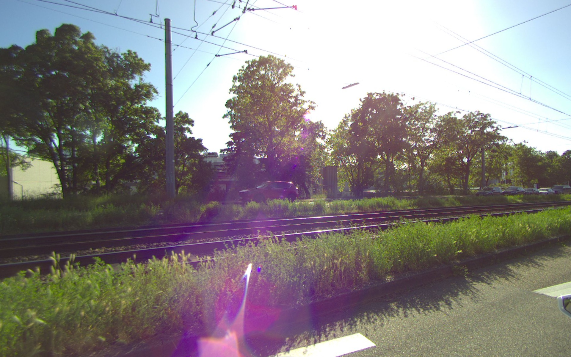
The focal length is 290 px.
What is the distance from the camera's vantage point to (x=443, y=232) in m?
5.27

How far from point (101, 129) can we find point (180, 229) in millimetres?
19425

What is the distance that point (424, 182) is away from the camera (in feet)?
152

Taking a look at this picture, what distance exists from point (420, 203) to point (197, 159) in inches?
768

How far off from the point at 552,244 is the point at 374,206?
8939mm

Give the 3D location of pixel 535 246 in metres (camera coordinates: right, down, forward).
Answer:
(5.93, 1.51, 7.00)

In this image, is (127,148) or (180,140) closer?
(127,148)

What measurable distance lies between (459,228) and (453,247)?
0.71m

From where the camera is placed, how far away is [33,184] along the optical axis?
3349cm

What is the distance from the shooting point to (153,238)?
846 centimetres

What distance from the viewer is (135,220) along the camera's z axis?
9.57 m

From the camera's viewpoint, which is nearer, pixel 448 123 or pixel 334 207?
pixel 334 207

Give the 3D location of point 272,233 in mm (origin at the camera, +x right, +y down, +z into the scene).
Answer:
(-434, 1462, 8377)

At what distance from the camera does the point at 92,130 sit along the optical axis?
2042 centimetres

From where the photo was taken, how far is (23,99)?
52.8ft

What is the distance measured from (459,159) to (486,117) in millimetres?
6996

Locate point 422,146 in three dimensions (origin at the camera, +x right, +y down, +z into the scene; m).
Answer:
(17.33, -4.24, 37.54)

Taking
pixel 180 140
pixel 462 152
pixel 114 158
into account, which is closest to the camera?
pixel 114 158

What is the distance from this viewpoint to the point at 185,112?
77.7ft

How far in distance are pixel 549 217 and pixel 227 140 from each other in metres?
37.2

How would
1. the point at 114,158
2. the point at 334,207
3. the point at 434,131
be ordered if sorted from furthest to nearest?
the point at 434,131
the point at 114,158
the point at 334,207

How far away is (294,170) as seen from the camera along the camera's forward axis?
1249 inches

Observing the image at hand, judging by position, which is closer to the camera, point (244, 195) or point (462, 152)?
point (244, 195)
